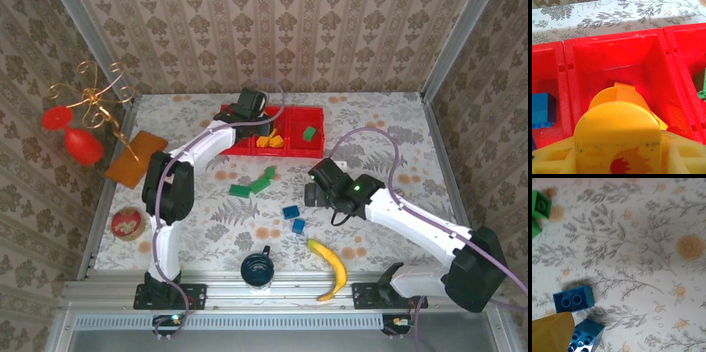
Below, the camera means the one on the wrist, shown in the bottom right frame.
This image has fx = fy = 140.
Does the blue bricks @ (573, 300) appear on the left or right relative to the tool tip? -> The blue bricks @ (573, 300)? left.
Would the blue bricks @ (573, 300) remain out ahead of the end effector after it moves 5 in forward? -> Nope.
